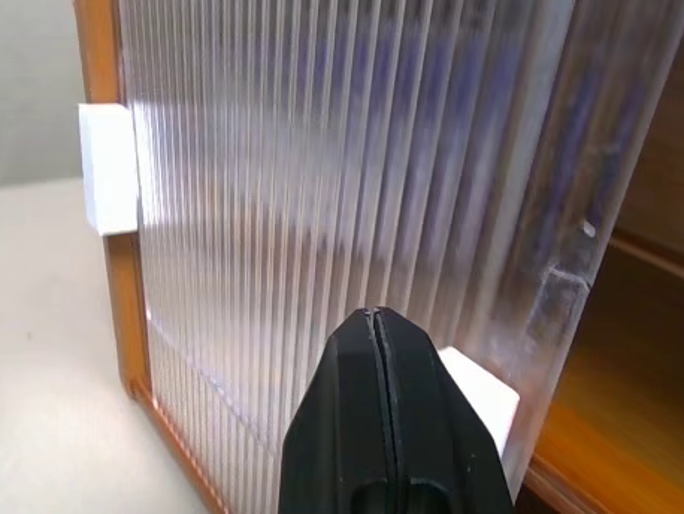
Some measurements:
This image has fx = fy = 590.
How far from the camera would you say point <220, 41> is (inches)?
6.4 inches
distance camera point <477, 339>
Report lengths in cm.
11.3 centimeters
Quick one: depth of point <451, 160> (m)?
0.126 meters
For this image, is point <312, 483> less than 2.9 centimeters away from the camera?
no
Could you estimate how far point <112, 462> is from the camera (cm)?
30.1 centimeters
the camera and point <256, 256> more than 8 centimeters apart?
yes
